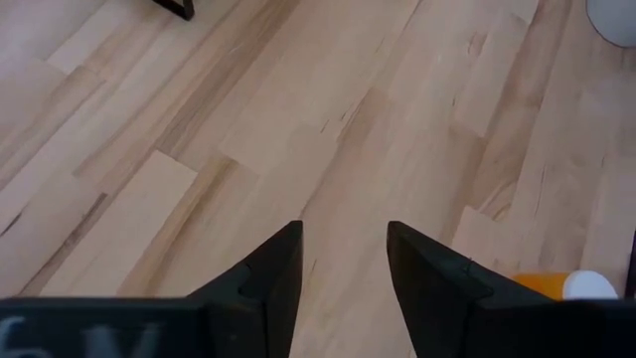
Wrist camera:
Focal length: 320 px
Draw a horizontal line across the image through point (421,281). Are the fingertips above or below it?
In the image, the fingertips are above point (421,281).
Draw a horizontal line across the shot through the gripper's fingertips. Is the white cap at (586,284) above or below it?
The white cap at (586,284) appears below the gripper's fingertips in the shot.
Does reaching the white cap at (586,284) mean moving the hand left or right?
It's right for the white cap at (586,284).
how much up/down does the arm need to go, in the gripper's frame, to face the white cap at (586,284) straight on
Should be 0.106 metres down.
